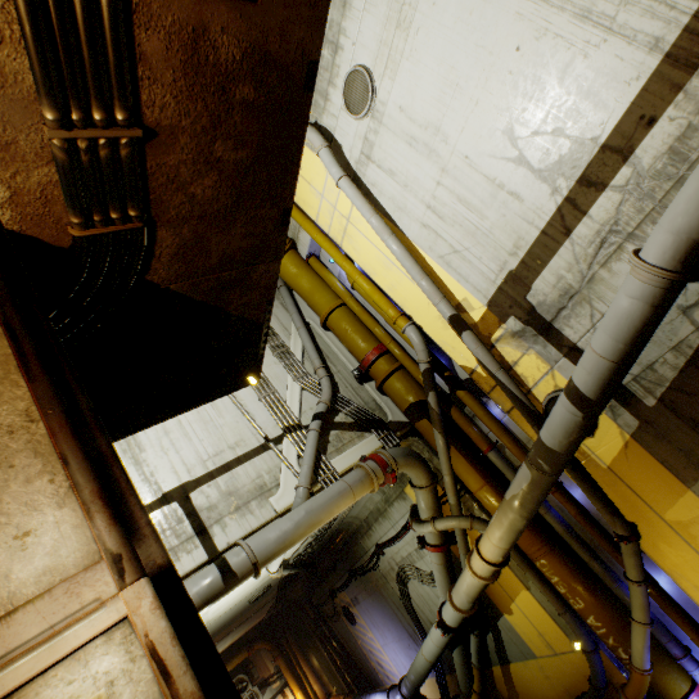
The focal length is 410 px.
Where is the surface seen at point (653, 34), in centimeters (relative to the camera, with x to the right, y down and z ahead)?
(317, -328, 431)

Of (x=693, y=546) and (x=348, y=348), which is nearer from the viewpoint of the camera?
(x=693, y=546)

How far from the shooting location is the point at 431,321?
26.0ft

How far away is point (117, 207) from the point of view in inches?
104

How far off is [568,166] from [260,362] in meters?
4.66

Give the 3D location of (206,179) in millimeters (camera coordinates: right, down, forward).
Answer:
(-1003, -1192, 2953)

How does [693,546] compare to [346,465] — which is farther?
[346,465]

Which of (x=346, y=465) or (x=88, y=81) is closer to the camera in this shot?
(x=88, y=81)

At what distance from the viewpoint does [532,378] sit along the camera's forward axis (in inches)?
261

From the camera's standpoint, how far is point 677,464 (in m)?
5.38

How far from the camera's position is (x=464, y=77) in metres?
5.96

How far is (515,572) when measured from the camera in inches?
328

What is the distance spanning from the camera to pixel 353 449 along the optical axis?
27.9 feet

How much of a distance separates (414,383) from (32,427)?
786cm

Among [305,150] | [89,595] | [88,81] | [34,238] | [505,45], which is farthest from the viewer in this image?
[305,150]

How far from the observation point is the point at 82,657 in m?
1.26

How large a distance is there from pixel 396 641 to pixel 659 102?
15869 mm

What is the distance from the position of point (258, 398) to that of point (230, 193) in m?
6.06

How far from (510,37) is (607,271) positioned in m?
3.25

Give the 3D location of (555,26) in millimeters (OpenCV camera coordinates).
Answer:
(2452, -3823, 4935)

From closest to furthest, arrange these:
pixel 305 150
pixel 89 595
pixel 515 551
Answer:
1. pixel 89 595
2. pixel 515 551
3. pixel 305 150

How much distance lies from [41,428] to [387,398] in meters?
8.28

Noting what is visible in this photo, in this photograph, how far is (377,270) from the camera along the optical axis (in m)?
8.60
